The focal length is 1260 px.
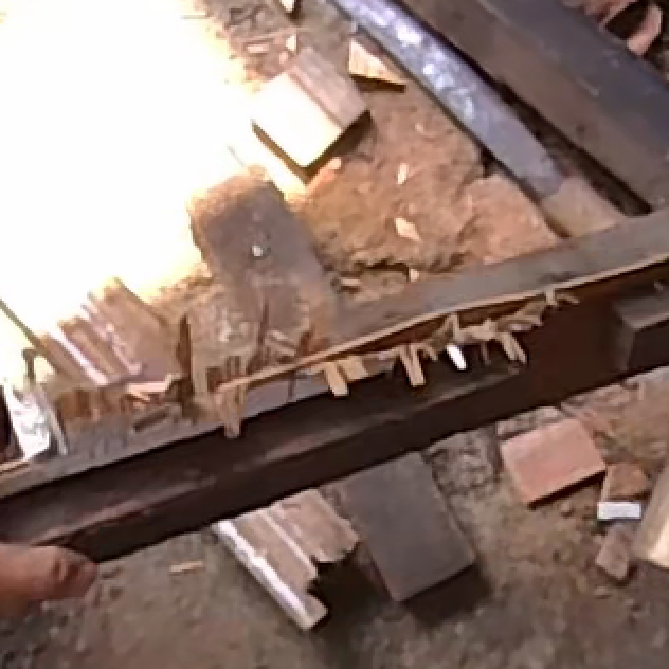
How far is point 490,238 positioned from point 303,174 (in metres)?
0.128

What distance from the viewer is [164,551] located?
2.667ft

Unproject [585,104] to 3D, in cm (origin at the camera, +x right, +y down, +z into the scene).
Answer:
(15.1, -13.9, 75.2)

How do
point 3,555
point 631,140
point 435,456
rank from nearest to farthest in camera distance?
1. point 3,555
2. point 631,140
3. point 435,456

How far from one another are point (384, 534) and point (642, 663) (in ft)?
0.564

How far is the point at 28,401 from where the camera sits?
1.581 ft

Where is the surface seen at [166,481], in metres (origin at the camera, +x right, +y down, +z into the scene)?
(-0.068, 0.059, 0.511)

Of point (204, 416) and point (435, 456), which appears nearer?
point (204, 416)

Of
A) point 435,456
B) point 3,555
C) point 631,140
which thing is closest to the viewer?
point 3,555

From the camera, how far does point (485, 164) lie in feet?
2.711

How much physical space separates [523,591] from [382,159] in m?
0.288

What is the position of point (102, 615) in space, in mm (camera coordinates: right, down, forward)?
(-148, 177, 814)

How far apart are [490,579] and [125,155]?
0.359 m

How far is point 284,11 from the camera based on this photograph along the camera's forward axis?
839 millimetres

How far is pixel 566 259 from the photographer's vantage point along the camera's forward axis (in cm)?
60.4

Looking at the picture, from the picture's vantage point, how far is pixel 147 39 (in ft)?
2.779

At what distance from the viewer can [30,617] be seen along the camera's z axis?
0.813 meters

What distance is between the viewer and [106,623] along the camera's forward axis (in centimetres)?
81.4

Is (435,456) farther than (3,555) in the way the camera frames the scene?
Yes

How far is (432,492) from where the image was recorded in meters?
0.779

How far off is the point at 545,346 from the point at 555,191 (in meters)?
0.239
